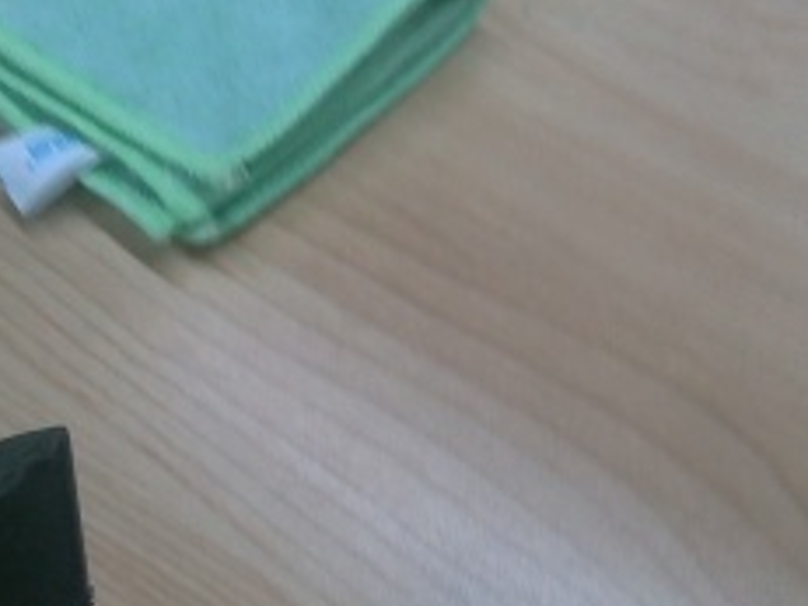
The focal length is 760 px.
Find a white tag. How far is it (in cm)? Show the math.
Pixel: (40, 159)
Edge pixels: (5, 183), (75, 138)
Apparent span = sqrt((75 - 5)^2 + (183 - 138)^2) = 83 px
Actual span ≈ 2.1 cm
Depth = focal length * actual span / apparent span = 760 * 2.1 / 83 = 19.2 cm
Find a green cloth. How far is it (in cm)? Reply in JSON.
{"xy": [215, 82], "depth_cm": 19.2}
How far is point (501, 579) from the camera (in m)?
0.146
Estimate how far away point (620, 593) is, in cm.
14.4
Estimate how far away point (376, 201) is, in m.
0.196
